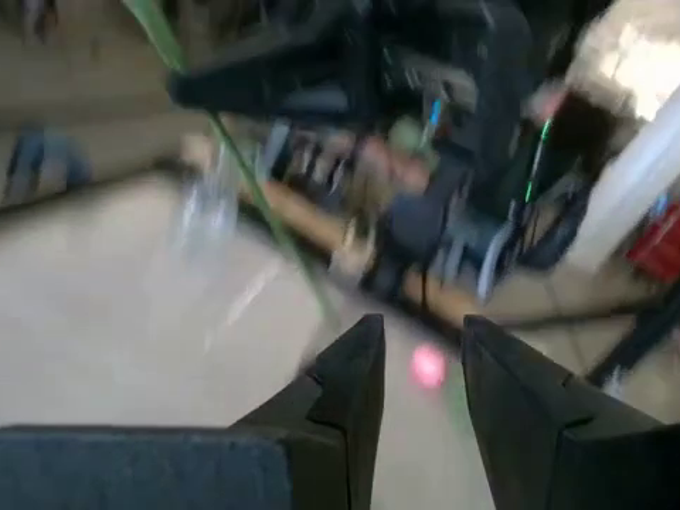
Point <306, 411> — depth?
6.2 cm.

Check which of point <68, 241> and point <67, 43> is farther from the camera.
Point <67, 43>.

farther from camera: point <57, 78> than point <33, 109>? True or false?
True.

